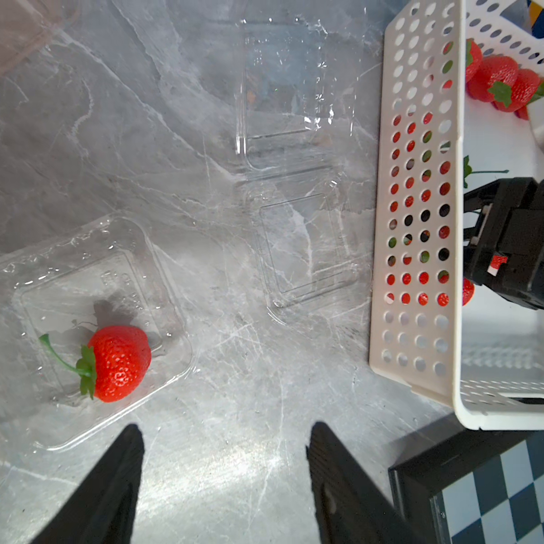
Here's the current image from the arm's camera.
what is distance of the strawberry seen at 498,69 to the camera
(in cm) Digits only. 29.8
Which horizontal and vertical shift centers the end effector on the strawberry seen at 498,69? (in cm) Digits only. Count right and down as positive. 26.4, -11.6
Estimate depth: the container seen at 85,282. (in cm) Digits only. 20.2
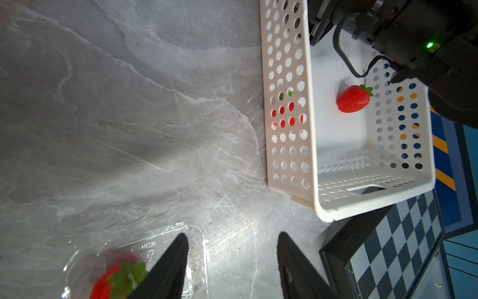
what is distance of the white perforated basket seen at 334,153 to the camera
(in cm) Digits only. 27.9
